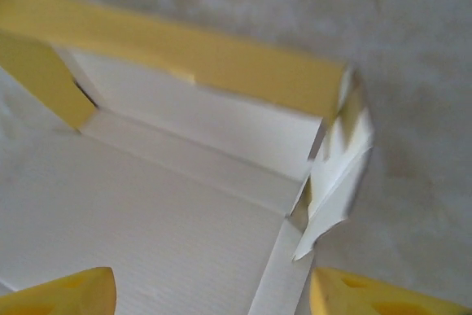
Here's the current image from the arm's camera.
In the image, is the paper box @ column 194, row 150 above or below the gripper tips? above
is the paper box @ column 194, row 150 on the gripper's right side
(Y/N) N
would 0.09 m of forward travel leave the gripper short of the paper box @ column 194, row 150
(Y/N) Y
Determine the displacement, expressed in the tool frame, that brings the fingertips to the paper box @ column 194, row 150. left 0.014 m; down 0.033 m; forward 0.173 m
